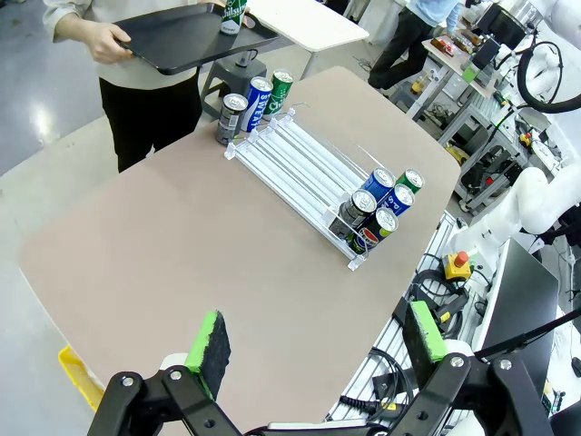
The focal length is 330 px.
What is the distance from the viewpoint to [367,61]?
333.1cm

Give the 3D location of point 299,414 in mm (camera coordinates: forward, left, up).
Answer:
(488, -15, -323)

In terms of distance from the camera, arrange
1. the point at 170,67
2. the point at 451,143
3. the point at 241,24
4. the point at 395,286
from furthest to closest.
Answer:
the point at 451,143 > the point at 241,24 > the point at 395,286 > the point at 170,67

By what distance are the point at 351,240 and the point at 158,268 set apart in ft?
1.260

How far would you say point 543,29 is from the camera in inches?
86.66

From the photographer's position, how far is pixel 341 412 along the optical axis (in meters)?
0.642

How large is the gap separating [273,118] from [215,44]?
0.236 metres

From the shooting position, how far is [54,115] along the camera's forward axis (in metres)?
1.577

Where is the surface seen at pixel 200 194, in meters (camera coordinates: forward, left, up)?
(0.639, 0.180, 0.055)

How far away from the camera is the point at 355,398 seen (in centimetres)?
68.0

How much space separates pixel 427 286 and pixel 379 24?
3657mm

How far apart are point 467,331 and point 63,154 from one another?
2031 mm

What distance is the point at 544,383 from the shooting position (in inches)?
29.87

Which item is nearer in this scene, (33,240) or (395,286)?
(33,240)

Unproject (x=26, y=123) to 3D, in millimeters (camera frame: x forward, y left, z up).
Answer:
(1477, 1604, 598)

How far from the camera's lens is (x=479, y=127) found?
2430mm

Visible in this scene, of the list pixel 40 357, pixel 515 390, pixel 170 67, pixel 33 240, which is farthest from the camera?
pixel 40 357

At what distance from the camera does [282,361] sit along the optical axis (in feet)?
1.738

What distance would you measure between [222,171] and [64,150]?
4.615 feet

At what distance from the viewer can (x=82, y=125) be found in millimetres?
1619

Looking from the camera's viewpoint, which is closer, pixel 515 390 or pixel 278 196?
pixel 515 390

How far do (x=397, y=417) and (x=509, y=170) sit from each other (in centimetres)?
220.5

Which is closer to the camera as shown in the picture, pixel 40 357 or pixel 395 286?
pixel 395 286
